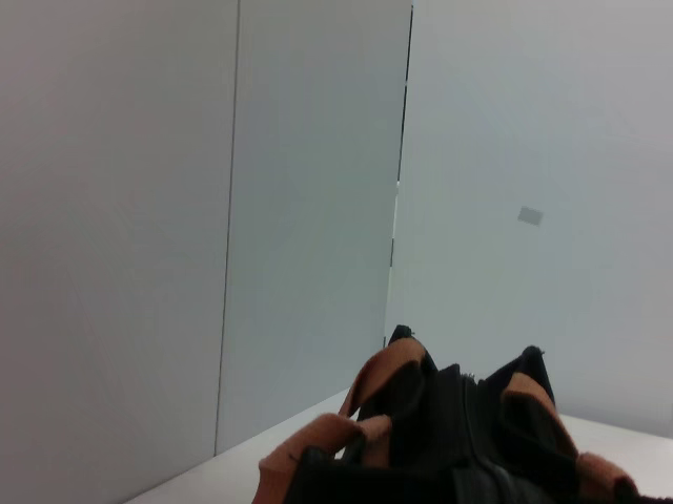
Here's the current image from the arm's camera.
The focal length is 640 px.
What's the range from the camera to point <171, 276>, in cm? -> 56.5 cm
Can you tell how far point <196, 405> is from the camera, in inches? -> 24.5 in
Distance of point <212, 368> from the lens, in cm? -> 63.8 cm
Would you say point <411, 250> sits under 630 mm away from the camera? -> nope
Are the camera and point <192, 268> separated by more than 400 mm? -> yep
